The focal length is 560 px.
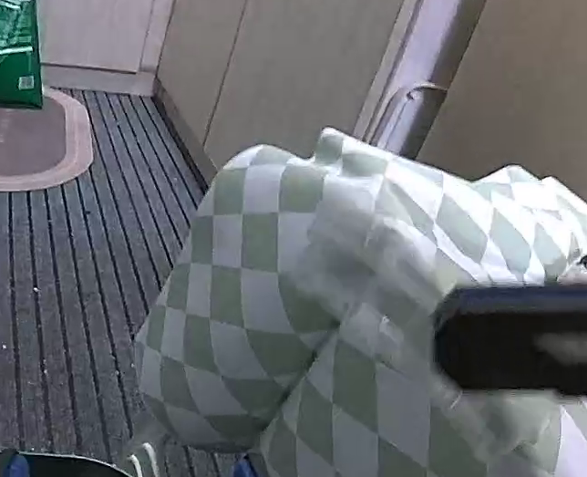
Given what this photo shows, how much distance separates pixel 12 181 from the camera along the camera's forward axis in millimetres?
930

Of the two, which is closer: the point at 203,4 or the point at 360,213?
the point at 360,213

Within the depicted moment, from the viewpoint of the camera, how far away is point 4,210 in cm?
85.4

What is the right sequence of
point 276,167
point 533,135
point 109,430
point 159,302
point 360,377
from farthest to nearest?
point 109,430 → point 533,135 → point 159,302 → point 276,167 → point 360,377

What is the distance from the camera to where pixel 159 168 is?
1159mm

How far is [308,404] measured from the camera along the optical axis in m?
0.263

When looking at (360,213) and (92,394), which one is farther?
(92,394)

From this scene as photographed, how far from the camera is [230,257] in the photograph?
30.2 centimetres

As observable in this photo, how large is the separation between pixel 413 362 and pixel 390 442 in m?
0.036

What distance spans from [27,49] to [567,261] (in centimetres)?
120.3

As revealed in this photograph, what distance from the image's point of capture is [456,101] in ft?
2.126

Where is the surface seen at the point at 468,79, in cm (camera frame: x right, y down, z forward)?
(21.5, -18.9, 62.9)

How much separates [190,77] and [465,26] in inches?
29.08

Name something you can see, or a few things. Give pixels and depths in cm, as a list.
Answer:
- striped grey floor mat (0,303): 68.7 cm

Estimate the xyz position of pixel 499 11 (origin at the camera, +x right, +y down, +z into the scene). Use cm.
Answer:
(25.1, -26.0, 57.9)

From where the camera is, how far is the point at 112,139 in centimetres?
120.2

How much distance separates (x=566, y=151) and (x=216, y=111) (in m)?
0.735

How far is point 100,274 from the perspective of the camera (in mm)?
819
